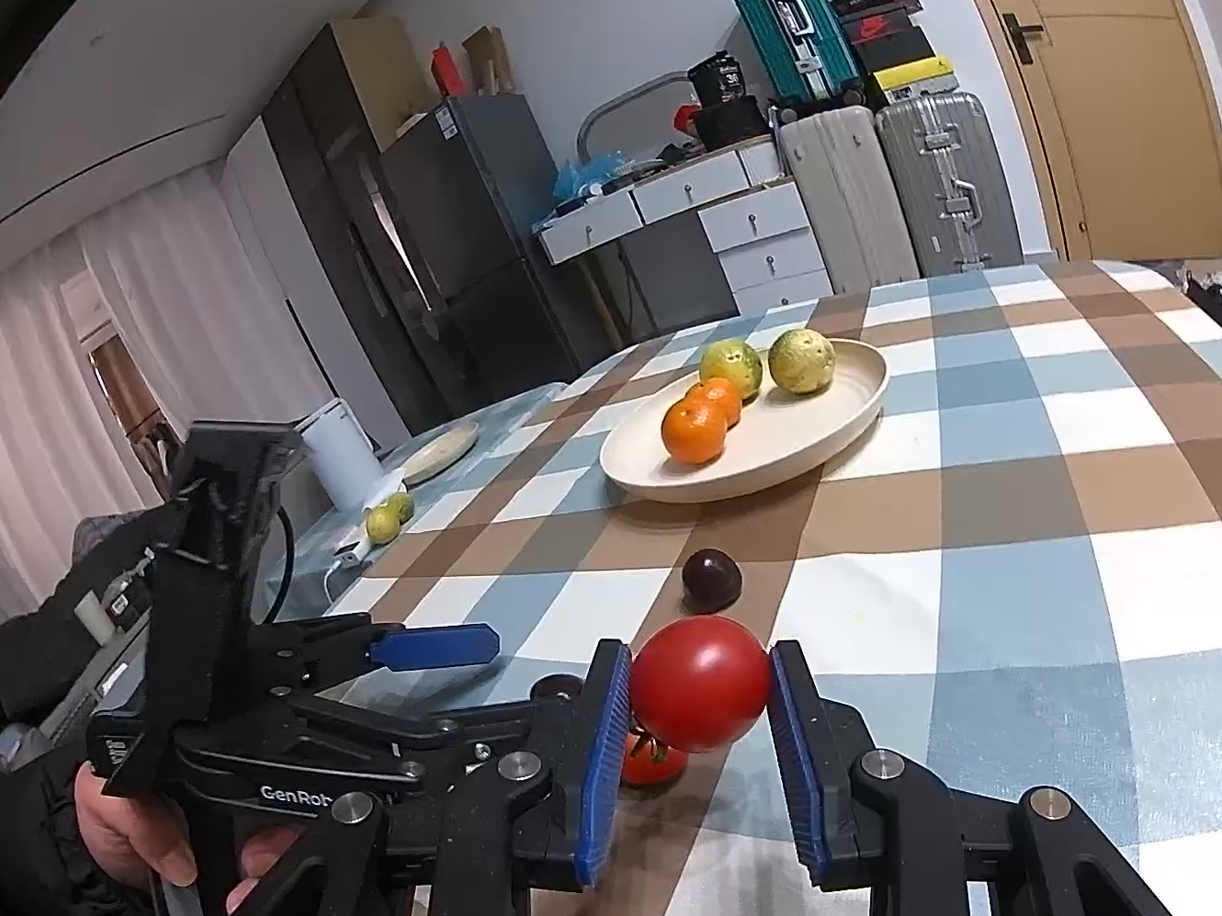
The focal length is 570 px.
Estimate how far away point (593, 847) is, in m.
0.07
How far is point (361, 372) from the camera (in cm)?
279.7
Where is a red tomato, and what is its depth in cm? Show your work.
Location: (704, 675)
Edge pixels: (650, 732), (749, 633)
Span in pixels = √((749 - 650)² + (732 - 633)²) = 140 px
Real span ≈ 3.0 cm
Depth = focal length × real span / span in pixels = 570 × 3.0 / 140 = 12.2 cm
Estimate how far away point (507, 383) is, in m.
2.42
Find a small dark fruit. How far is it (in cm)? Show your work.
Location: (708, 576)
Edge pixels: (683, 586), (741, 572)
Span in pixels = √((741 - 683)² + (586 - 572)²) = 60 px
Real span ≈ 2.5 cm
Depth = focal length × real span / span in pixels = 570 × 2.5 / 60 = 23.8 cm
